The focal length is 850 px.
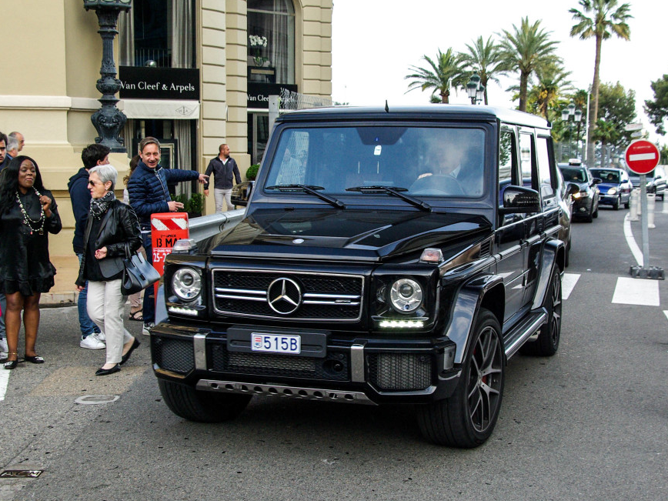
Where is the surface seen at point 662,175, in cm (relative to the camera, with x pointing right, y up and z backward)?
(2385, 542, -6115)

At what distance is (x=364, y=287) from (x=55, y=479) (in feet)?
6.47

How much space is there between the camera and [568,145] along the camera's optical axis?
4822 cm

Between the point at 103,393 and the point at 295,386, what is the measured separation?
7.91 feet

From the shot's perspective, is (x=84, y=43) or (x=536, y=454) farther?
(x=84, y=43)

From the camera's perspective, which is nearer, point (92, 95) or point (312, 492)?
point (312, 492)

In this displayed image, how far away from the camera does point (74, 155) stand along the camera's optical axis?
45.3ft

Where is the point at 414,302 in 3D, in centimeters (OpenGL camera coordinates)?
(43, -28, -451)

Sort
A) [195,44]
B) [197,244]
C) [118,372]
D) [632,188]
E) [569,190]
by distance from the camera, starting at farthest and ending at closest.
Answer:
[632,188] → [195,44] → [569,190] → [118,372] → [197,244]

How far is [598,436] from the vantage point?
5366mm

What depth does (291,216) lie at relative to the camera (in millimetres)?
5562

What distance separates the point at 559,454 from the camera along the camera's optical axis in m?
5.03

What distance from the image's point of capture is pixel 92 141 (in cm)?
1488

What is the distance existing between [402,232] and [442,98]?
50934 mm

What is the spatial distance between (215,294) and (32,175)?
10.5 ft

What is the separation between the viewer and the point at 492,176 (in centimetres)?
571

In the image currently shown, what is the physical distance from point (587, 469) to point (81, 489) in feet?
9.04

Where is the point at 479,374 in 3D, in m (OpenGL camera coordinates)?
(0.86, -0.73, -5.02)

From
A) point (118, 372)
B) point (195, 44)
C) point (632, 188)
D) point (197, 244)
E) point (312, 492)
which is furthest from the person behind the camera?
point (632, 188)

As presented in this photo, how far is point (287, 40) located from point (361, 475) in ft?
75.8

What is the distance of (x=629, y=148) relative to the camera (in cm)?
1337

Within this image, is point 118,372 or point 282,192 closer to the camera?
point 282,192

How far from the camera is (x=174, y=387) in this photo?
5301 mm
